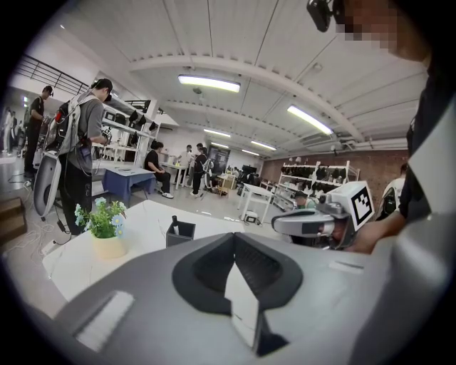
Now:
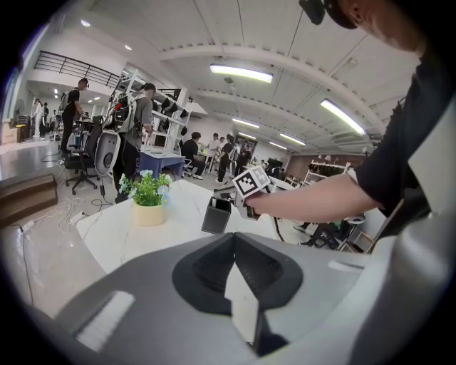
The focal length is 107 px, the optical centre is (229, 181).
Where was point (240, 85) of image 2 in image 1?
[209, 96]
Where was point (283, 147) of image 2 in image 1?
[255, 153]
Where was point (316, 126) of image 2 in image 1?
[285, 131]
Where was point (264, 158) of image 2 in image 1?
[238, 166]
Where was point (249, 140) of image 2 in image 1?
[222, 150]
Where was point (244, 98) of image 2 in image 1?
[213, 108]
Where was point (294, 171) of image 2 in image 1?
[268, 175]
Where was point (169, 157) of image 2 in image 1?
[137, 174]
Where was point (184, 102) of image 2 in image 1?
[153, 114]
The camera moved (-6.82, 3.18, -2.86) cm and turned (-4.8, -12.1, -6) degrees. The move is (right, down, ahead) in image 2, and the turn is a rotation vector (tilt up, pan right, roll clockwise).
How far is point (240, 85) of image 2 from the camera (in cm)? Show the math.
Same point in image 1: (209, 96)
Lens distortion: too large to triangulate
Depth ≈ 236.2 cm
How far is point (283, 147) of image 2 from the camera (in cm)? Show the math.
Same point in image 1: (255, 153)
Lens distortion: too large to triangulate
Depth ≈ 449.3 cm
